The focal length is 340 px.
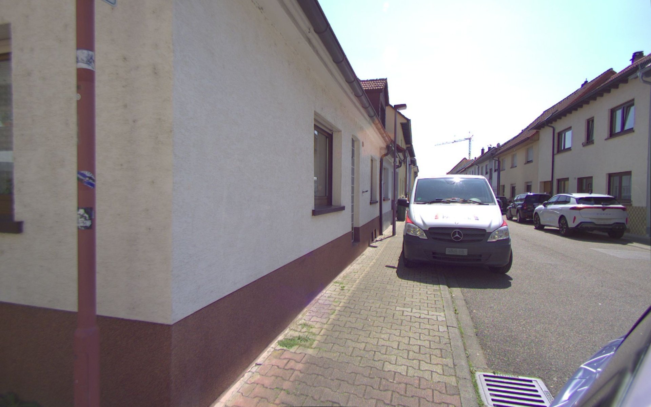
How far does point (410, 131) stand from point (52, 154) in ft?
84.6

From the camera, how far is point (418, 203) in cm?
671

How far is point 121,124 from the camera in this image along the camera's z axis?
6.82 ft

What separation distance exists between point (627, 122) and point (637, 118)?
1.10m

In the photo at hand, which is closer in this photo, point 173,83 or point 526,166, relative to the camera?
point 173,83

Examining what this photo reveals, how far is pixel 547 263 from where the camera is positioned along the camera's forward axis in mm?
6923

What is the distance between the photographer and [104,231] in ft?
6.94

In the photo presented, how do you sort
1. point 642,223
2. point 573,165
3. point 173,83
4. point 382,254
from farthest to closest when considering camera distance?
point 573,165 > point 642,223 > point 382,254 > point 173,83

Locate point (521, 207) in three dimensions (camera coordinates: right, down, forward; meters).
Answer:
(10.96, 0.43, 18.39)

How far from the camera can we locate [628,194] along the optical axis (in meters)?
15.0

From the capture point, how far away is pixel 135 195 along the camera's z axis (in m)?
2.06

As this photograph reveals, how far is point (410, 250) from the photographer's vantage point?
6.24 metres

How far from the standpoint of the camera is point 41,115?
2.23m

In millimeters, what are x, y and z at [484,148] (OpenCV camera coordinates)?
(32187, -9765, 66357)

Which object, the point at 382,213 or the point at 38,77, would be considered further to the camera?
the point at 382,213

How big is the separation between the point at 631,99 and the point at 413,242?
1492cm

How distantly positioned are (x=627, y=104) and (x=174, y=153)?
19515mm

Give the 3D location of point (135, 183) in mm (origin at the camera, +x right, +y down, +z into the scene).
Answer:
(-1133, -95, 2059)

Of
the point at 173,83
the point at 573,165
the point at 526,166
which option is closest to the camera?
the point at 173,83

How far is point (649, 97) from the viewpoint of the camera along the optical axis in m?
13.0

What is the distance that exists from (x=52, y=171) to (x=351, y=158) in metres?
5.67

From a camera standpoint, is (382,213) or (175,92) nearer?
(175,92)

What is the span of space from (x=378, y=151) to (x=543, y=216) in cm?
882
